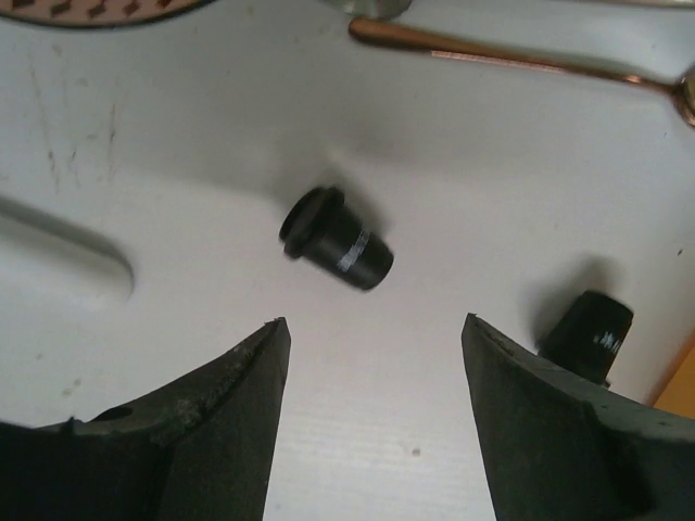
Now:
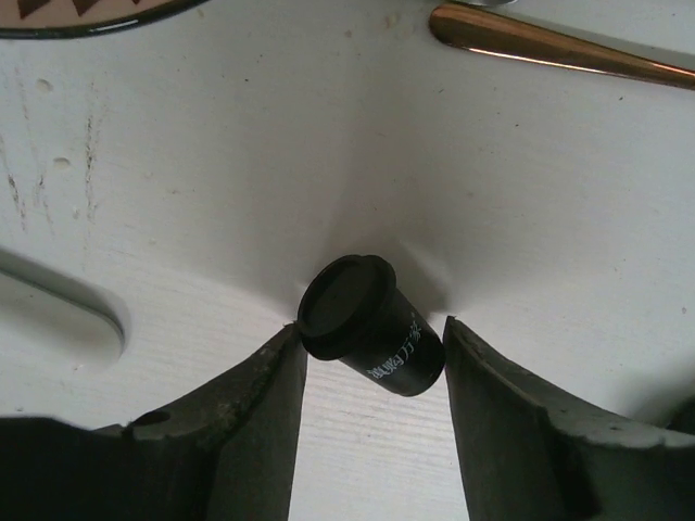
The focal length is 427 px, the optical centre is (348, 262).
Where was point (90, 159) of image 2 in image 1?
[112, 134]
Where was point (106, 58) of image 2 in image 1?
[129, 60]
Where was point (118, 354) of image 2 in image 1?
[129, 293]
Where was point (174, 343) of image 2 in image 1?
[174, 282]
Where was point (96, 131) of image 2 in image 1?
[118, 113]
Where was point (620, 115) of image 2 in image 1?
[482, 86]
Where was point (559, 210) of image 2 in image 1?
[454, 154]
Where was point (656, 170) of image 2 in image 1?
[513, 123]
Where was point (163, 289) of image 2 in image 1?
[166, 235]
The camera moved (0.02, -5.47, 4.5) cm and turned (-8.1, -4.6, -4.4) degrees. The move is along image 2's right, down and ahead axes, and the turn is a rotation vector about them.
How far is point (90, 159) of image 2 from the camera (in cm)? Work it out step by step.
In image 1: (112, 134)
Lens distortion: small
Without the rotation = (112, 134) rotated by (8.1, 4.6, 4.4) degrees = (156, 54)
Shift in y = 54 - 159 = -105 px
Pixels from centre = 54 - 262 = -208 px
Depth = (focal length * move down - pixels from centre * move ahead) / shift = (427 * (-5.47) - (-208) * 4.5) / (-105) = (-2335.69 - (-936)) / (-105) = -1399.69 / (-105) = 13.3 cm
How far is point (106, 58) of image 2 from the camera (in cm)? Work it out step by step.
In image 1: (129, 60)
Lens distortion: small
Without the rotation = (129, 60) rotated by (8.1, 4.6, 4.4) degrees = (174, -26)
Shift in y = -26 - 58 = -84 px
Pixels from centre = -26 - 262 = -288 px
Depth = (focal length * move down - pixels from centre * move ahead) / shift = (427 * (-5.47) - (-288) * 4.5) / (-84) = (-2335.69 - (-1296)) / (-84) = -1039.69 / (-84) = 12.4 cm
